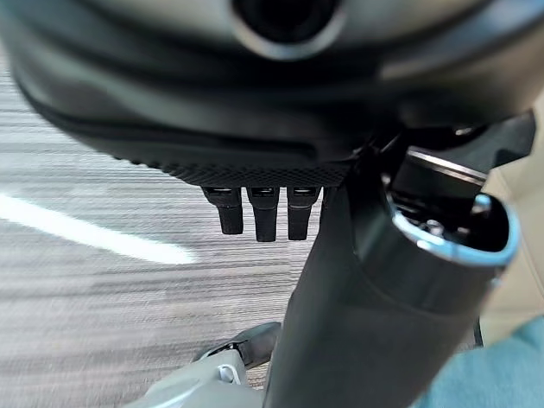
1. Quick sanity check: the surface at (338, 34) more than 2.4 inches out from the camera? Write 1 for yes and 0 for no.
0
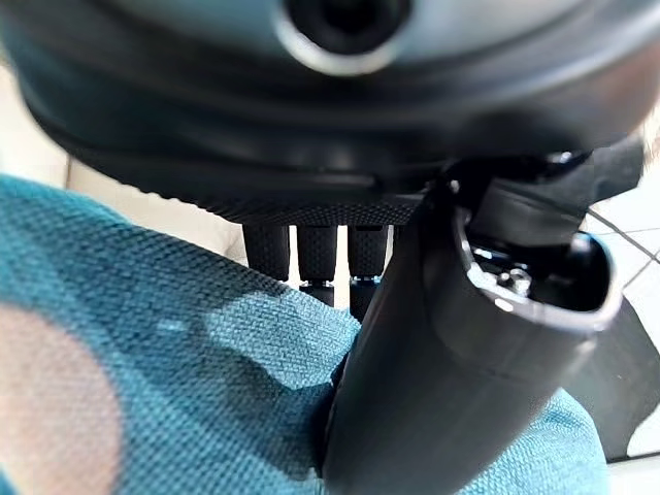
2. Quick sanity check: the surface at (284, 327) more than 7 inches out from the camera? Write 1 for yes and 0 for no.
0
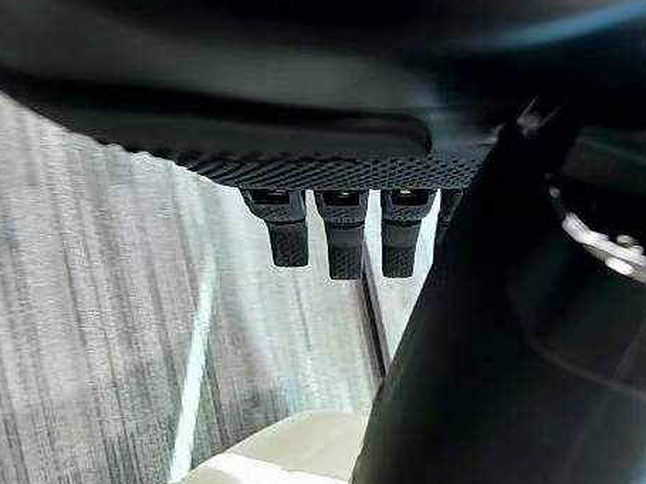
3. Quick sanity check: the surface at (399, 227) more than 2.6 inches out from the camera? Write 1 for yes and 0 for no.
1
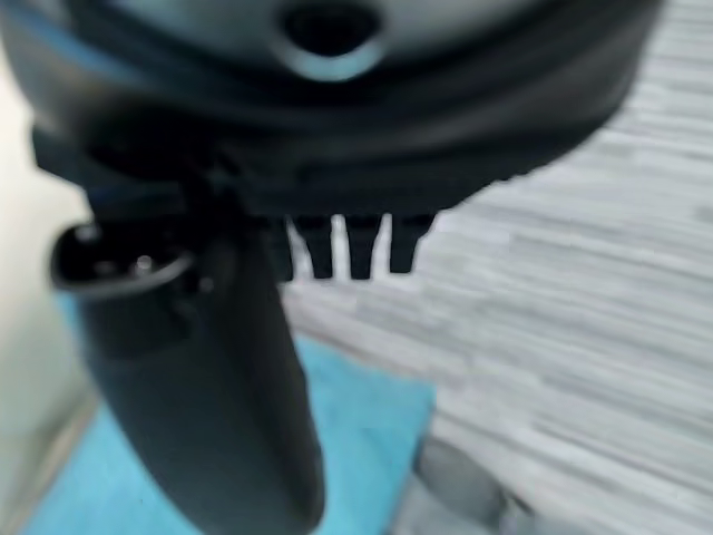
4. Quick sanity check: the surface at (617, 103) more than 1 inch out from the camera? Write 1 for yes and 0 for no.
1
